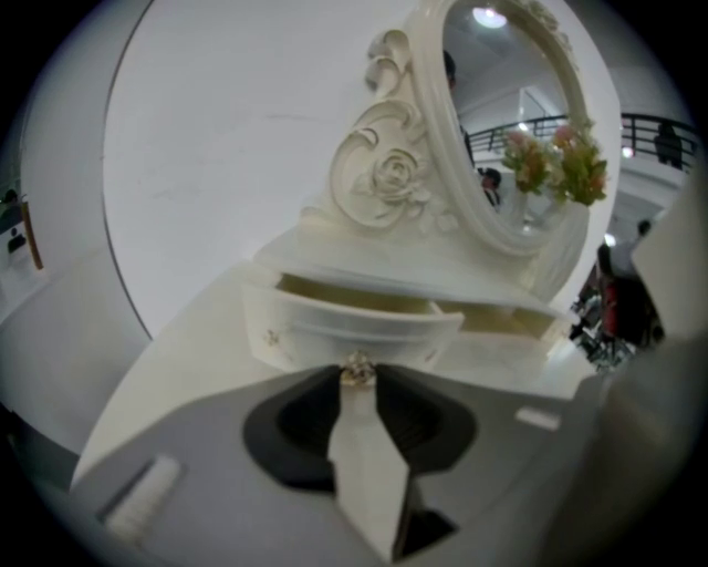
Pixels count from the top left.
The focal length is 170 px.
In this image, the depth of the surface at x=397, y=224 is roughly 9.2 inches.
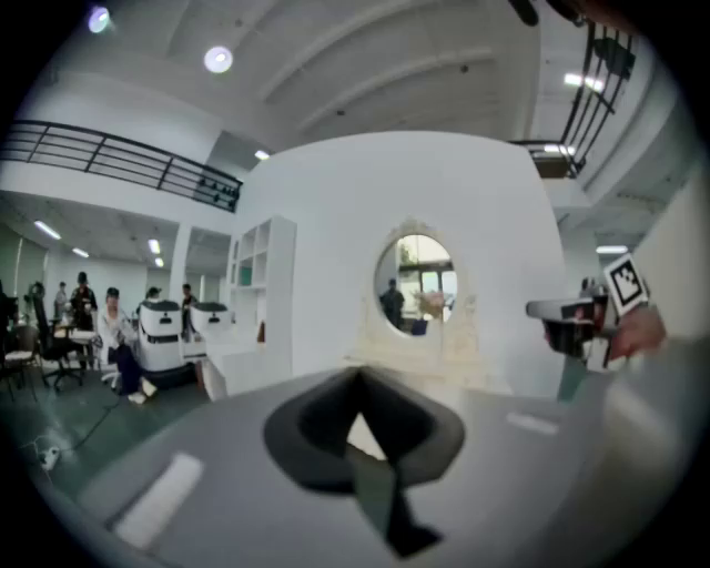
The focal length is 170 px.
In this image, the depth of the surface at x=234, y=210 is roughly 107.4 inches.
